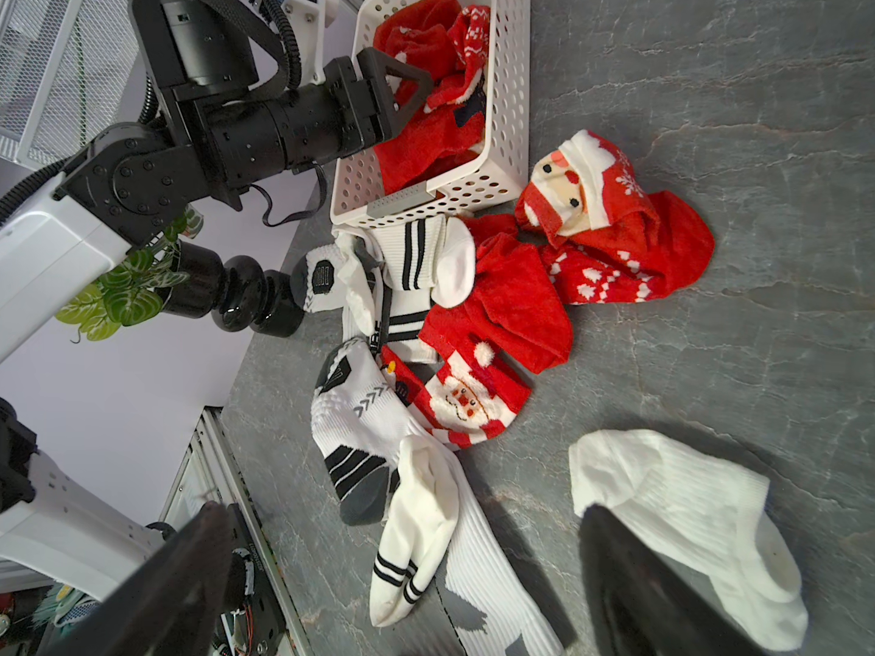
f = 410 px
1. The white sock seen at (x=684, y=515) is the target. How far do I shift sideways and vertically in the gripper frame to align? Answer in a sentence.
Go 16.8 centimetres to the right and 12.8 centimetres down.
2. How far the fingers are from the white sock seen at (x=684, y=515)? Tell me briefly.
Looks like 23.5 centimetres.
